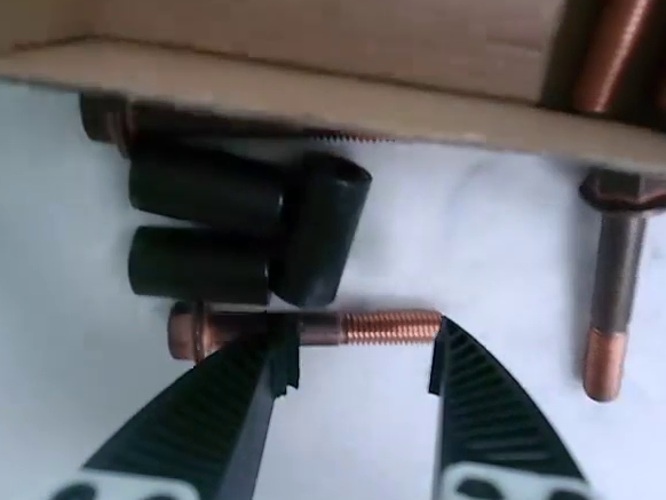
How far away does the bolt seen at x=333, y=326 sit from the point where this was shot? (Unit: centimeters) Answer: 13.9 centimeters
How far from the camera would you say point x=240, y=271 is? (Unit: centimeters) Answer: 12.3 centimeters
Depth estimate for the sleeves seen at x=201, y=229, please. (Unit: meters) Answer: 0.128 meters
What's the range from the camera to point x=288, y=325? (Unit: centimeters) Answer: 13.1 centimeters
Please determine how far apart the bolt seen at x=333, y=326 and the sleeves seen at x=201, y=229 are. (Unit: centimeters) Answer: 4.3 centimeters
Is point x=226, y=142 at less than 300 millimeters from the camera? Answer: yep
